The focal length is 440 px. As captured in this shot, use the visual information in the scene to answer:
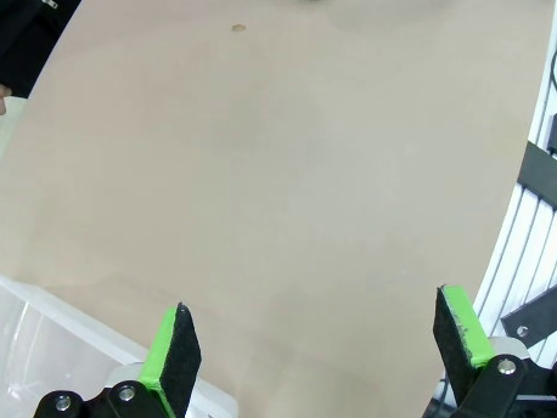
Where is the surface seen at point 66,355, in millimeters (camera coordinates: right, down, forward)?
(-254, 179, 469)

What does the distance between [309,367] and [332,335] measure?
41 millimetres

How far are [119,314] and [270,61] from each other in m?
0.33

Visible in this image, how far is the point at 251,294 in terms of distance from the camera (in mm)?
451

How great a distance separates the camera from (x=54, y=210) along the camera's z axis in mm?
490

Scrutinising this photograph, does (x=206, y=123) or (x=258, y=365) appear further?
(x=206, y=123)

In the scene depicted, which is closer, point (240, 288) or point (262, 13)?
point (240, 288)

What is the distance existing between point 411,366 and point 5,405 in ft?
1.62

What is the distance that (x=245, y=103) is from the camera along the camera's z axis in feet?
1.56

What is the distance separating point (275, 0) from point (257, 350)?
399mm

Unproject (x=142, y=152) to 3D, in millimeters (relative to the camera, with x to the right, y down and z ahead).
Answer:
(-155, -63, 484)

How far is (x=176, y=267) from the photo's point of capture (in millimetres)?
463

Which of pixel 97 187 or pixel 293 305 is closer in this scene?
pixel 293 305

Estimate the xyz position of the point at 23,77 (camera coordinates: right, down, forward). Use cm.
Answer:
(-45.1, -22.5, 66.1)

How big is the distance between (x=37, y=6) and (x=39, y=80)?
0.15 m

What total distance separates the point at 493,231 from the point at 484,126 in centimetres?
11.5

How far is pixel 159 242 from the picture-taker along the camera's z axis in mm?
469

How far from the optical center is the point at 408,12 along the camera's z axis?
465mm

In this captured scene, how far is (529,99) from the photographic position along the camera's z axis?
438mm

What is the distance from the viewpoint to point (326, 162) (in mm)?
457

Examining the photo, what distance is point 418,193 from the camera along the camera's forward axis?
0.44 m
